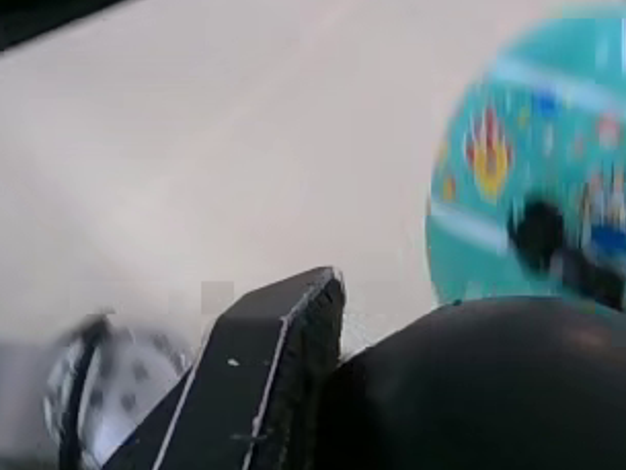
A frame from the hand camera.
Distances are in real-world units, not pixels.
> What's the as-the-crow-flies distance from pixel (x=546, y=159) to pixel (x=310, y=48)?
Close to 41.0 centimeters.
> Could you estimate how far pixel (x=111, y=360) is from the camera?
Looks like 31.2 centimeters.
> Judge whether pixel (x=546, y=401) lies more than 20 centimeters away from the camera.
no
